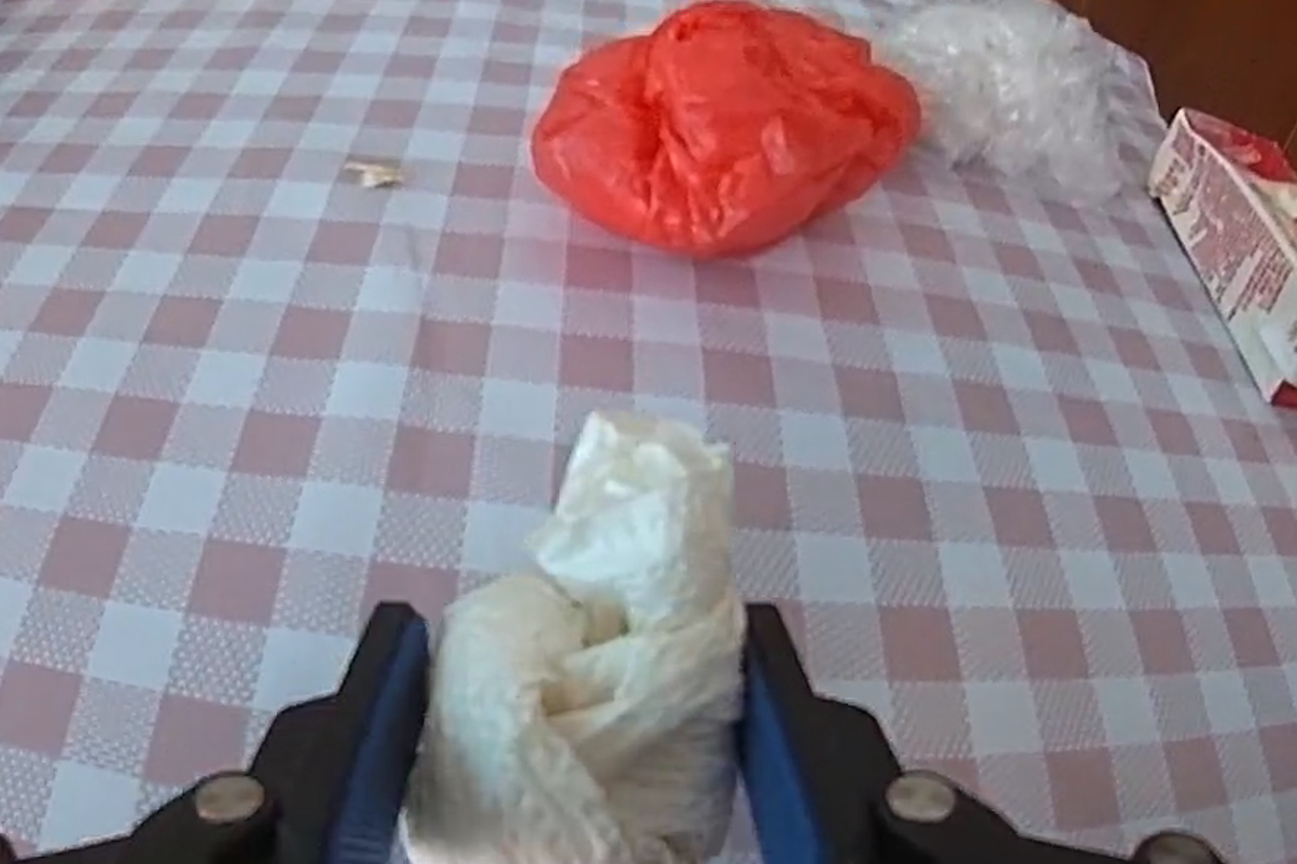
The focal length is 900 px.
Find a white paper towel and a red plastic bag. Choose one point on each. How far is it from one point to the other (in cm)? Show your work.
White paper towel: at (574, 769), depth: about 8.9 cm
Red plastic bag: at (705, 137), depth: about 17.7 cm
Gap across the image: about 9.6 cm
Depth gap = 17.7 - 8.9 = 8.8 cm
Total distance = sqrt(gap across the image^2 + depth gap^2) = sqrt(9.6^2 + 8.8^2) = 13.0 cm
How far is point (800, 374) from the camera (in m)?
0.187
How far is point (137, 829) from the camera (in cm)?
6.6
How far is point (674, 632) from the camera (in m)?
0.097
